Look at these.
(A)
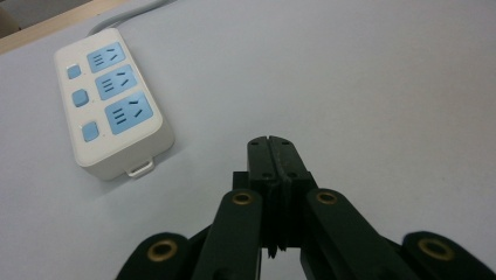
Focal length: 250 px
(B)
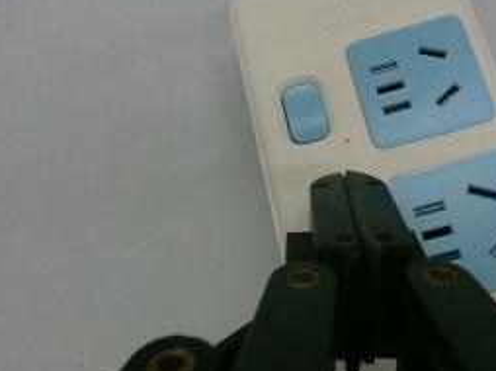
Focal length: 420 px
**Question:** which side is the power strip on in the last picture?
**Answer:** Right.

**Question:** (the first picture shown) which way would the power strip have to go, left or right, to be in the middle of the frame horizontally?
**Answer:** Right.

